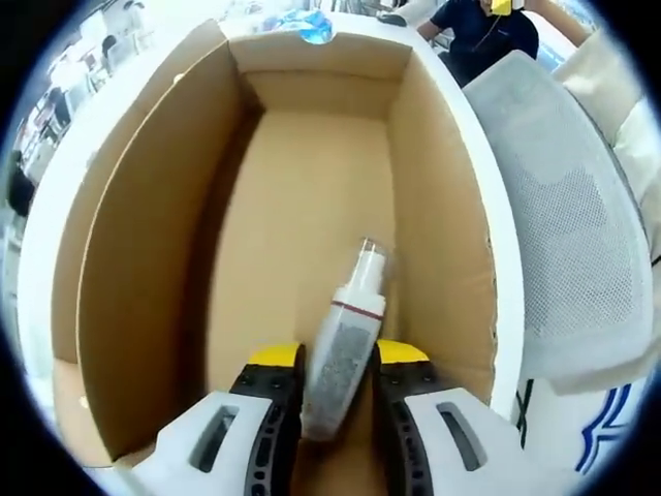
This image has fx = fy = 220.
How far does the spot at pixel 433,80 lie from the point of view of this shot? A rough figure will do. 9cm
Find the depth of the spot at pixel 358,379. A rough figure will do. 9cm
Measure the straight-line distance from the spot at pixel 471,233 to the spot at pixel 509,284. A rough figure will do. 14cm
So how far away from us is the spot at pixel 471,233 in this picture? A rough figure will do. 7cm
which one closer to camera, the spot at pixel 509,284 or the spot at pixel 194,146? the spot at pixel 194,146
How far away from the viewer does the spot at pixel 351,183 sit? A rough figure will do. 16cm
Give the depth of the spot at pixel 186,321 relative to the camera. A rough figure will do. 12cm
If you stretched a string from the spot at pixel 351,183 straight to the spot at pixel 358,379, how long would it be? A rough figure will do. 13cm
